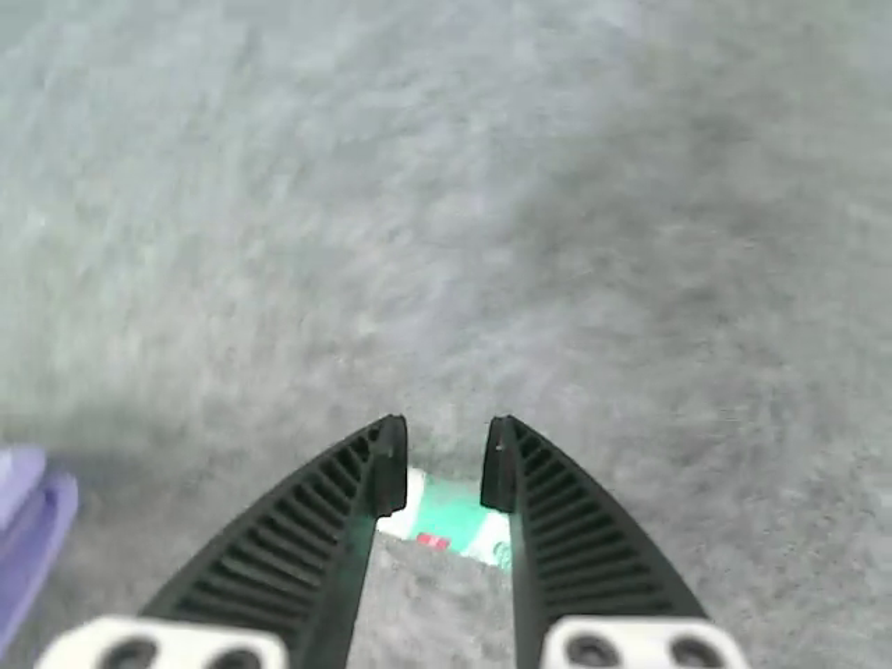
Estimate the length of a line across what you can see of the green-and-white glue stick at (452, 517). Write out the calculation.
True size ≈ 2.0 cm
Opposite edges: (442, 548), (464, 485)
Size in pixels = √((464 − 442)² + (548 − 485)²) = 67 px
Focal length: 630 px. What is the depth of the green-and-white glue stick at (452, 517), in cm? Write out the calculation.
Depth = focal length × true size / size in pixels = 630 × 2.0 / 67 = 18.8 cm
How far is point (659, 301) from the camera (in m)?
0.191
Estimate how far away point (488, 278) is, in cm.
19.2
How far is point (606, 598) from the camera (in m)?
0.091
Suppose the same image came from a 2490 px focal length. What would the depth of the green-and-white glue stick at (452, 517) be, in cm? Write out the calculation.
Depth = focal length × true size / size in pixels = 2490 × 2.0 / 67 = 74.3 cm
